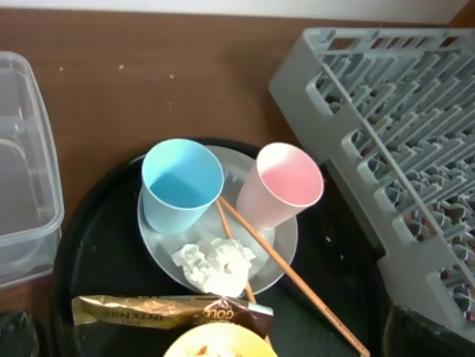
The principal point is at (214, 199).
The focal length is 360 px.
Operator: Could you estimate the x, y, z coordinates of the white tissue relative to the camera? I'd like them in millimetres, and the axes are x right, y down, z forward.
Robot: (3, 58, 344)
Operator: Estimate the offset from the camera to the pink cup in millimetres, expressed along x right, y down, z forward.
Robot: (88, -36, 398)
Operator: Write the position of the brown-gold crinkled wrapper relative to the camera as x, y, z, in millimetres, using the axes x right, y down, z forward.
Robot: (-45, 99, 313)
